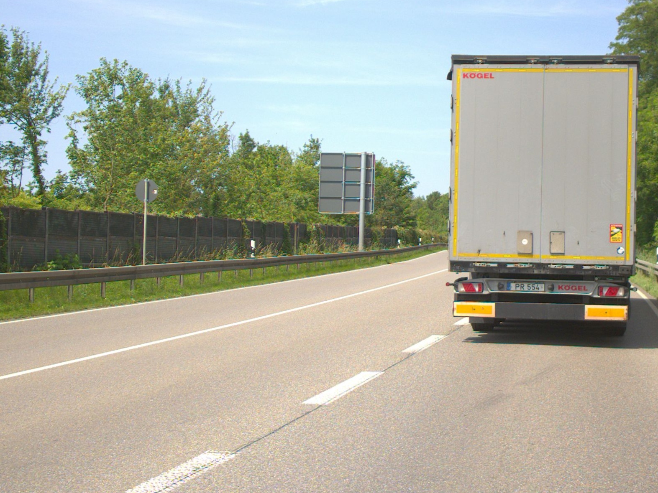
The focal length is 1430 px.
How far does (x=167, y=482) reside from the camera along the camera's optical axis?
8.76m

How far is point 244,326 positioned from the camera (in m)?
23.4

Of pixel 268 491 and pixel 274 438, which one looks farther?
pixel 274 438

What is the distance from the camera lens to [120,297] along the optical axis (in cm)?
3122

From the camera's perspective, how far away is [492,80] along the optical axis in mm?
19353

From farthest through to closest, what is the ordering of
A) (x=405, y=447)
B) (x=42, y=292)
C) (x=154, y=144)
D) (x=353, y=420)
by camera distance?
(x=154, y=144)
(x=42, y=292)
(x=353, y=420)
(x=405, y=447)

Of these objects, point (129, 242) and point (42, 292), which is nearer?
point (42, 292)

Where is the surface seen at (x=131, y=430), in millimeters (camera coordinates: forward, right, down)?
(11086, -1523, 1410)

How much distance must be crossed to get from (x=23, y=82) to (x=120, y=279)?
2144cm

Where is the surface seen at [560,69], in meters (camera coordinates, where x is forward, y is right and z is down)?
(19.28, 3.12, -2.38)

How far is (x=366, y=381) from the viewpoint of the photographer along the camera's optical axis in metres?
14.9

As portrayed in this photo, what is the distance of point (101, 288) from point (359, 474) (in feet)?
73.5

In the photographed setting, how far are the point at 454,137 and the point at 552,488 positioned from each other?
1100cm

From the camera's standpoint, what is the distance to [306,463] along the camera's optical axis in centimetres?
949

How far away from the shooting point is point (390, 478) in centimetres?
898

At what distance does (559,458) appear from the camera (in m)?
10.0

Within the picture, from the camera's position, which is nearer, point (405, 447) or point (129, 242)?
point (405, 447)

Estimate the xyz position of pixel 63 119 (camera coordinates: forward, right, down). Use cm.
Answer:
(5141, -952, -452)

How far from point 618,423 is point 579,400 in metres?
1.55

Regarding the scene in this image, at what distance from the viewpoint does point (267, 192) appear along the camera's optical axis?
68.5 metres

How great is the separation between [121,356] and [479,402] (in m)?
6.04

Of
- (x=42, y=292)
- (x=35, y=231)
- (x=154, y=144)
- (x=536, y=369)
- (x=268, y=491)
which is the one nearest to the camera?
(x=268, y=491)

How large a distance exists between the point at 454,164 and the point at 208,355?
4.28m
